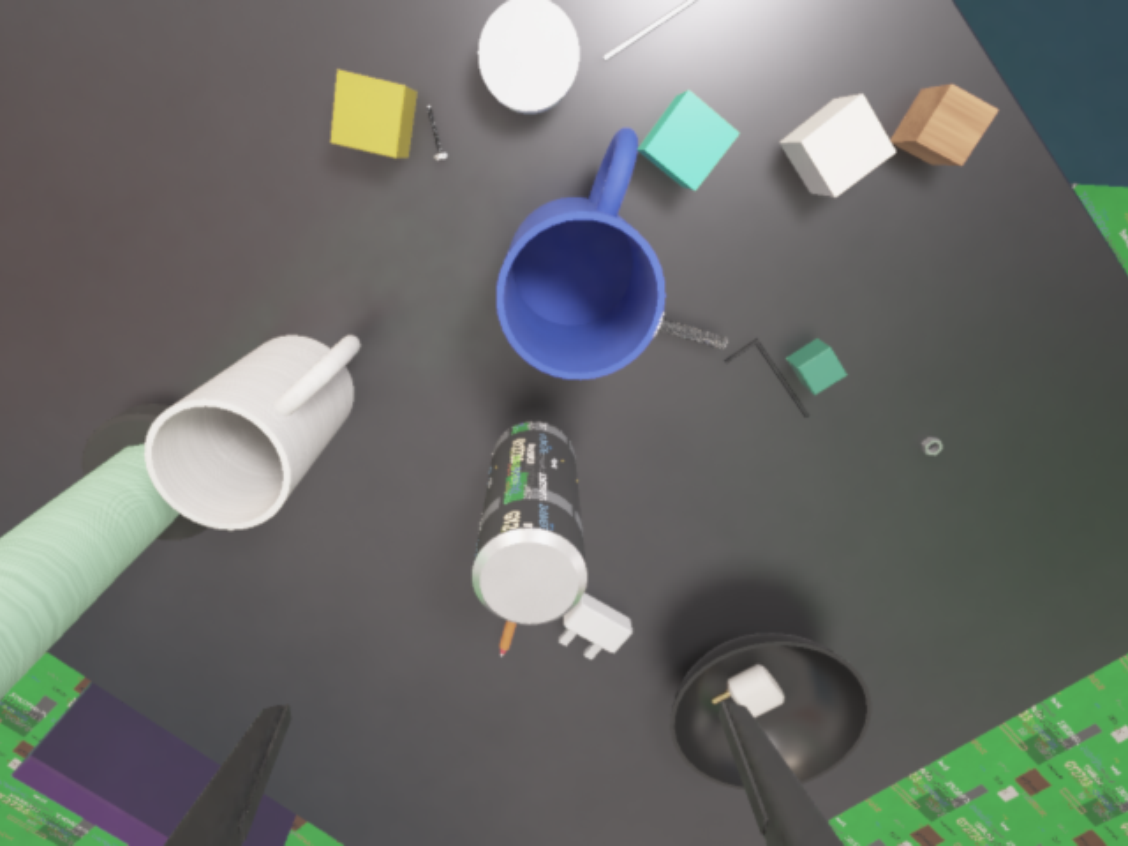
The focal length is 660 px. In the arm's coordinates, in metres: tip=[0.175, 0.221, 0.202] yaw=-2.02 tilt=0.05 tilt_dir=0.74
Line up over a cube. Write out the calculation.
Cube: pixel (688, 140)
Where the gripper would land: (531, 356)
Gap right in the image ≈ 0.076 m
Gap up in the image ≈ 0.122 m
Image right, in the arm's axes = (cos(yaw), sin(yaw)) = (cos(-2.02), sin(-2.02)) = (-0.434, -0.901)
Image up, in the arm's axes = (-sin(yaw), cos(yaw)) = (0.901, -0.434)
Move = gap right · image right + gap up · image up = 0.076 · (-0.434, -0.901) + 0.122 · (0.901, -0.434) = (0.077, -0.121) m
Target = tip + move = (0.175, 0.221) + (0.077, -0.121) = (0.252, 0.100) m
Length of the move = √(0.077² + (-0.121)²) = 0.143 m
Lined up before the move (within 0.02 m)? 0.143 ≥ 0.02, so no
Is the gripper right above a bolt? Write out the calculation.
Bolt: pixel (691, 333)
Where the gripper would land: (531, 356)
Gap right in the image ≈ 0.092 m
Gap up in the image ≈ 0.020 m
Image right, in the arm's axes = (cos(yaw), sin(yaw)) = (cos(-2.02), sin(-2.02)) = (-0.434, -0.901)
Image up, in the arm's axes = (-sin(yaw), cos(yaw)) = (0.901, -0.434)
Move = gap right · image right + gap up · image up = 0.092 · (-0.434, -0.901) + 0.020 · (0.901, -0.434) = (-0.022, -0.092) m
Target = tip + move = (0.175, 0.221) + (-0.022, -0.092) = (0.153, 0.129) m
Length of the move = √((-0.022)² + (-0.092)²) = 0.095 m
Lined up (within 0.02 m)? 0.095 ≥ 0.02, so no
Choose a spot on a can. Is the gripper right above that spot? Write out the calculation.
Can: pixel (531, 527)
Where the gripper would land: (531, 356)
Gap right in the image ≈ 0.004 m
Gap up in the image ≈ -0.041 m
Image right, in the arm's axes = (cos(yaw), sin(yaw)) = (cos(-2.02), sin(-2.02)) = (-0.434, -0.901)
Image up, in the arm's axes = (-sin(yaw), cos(yaw)) = (0.901, -0.434)
Move = gap right · image right + gap up · image up = 0.004 · (-0.434, -0.901) + (-0.041) · (0.901, -0.434) = (-0.039, 0.014) m
Target = tip + move = (0.175, 0.221) + (-0.039, 0.014) = (0.136, 0.235) m
Length of the move = √((-0.039)² + 0.014²) = 0.041 m
Lined up (within 0.02 m)? 0.041 ≥ 0.02, so no
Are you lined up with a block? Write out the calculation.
Block: pixel (372, 115)
Where the gripper would land: (531, 356)
Gap right in the image ≈ -0.079 m
Gap up in the image ≈ 0.130 m
Image right, in the arm's axes = (cos(yaw), sin(yaw)) = (cos(-2.02), sin(-2.02)) = (-0.434, -0.901)
Image up, in the arm's axes = (-sin(yaw), cos(yaw)) = (0.901, -0.434)
Move = gap right · image right + gap up · image up = -0.079 · (-0.434, -0.901) + 0.130 · (0.901, -0.434) = (0.151, 0.015) m
Target = tip + move = (0.175, 0.221) + (0.151, 0.015) = (0.326, 0.236) m
Length of the move = √(0.151² + 0.015²) = 0.152 m
Lined up (within 0.02 m)? 0.152 ≥ 0.02, so no
